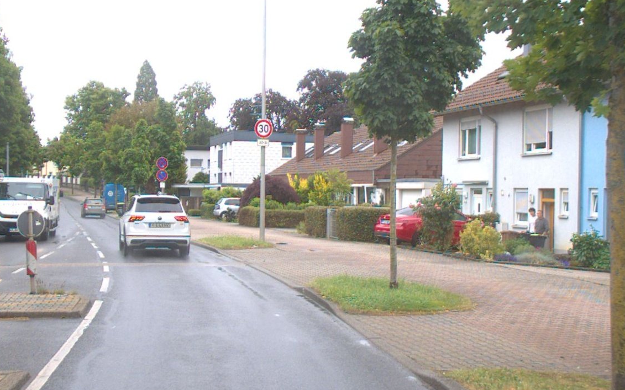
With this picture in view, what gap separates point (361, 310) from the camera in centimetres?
1279

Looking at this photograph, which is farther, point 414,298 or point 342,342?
point 414,298

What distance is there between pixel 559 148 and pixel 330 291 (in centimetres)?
1753

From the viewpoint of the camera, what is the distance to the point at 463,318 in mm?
12440

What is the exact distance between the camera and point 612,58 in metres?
6.65

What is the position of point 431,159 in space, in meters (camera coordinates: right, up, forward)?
(6.17, 1.78, 46.93)

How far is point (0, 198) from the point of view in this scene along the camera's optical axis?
32407 mm

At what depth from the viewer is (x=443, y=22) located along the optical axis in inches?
616

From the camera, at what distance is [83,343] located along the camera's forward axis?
9.69 meters

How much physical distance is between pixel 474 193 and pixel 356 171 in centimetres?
1347

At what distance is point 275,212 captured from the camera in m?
46.8

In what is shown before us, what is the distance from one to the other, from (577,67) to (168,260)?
16846mm

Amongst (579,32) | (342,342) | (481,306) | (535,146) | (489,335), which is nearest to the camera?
(579,32)

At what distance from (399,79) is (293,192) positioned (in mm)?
40256

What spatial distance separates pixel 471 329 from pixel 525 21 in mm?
5271

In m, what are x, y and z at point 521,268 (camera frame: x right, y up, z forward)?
(4.71, -1.60, 20.43)

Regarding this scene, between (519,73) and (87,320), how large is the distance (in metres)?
6.48

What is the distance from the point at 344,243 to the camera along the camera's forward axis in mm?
29785

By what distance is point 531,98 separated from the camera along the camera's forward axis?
753cm

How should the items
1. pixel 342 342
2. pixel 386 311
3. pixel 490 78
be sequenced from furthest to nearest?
pixel 490 78 → pixel 386 311 → pixel 342 342

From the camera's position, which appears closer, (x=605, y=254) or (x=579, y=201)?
(x=605, y=254)

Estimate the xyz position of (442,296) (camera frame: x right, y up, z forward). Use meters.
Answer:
(2.07, -1.54, 14.31)
